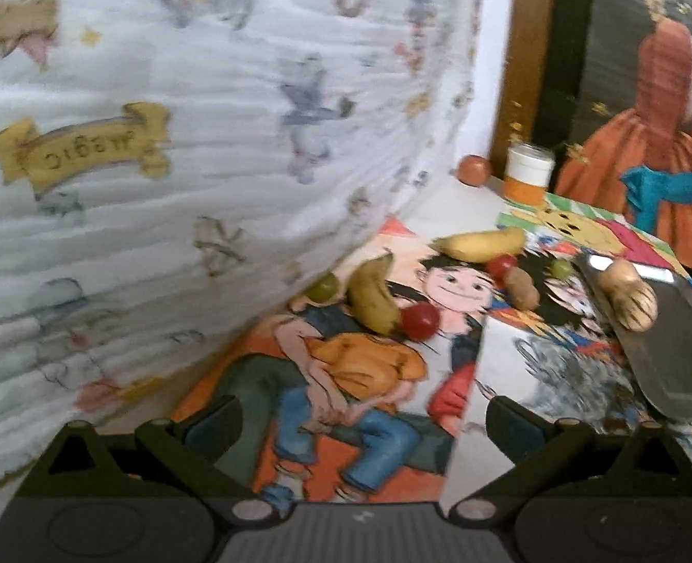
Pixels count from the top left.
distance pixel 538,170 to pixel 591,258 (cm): 21.5
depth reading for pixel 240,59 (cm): 14.0
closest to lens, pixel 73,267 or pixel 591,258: pixel 73,267
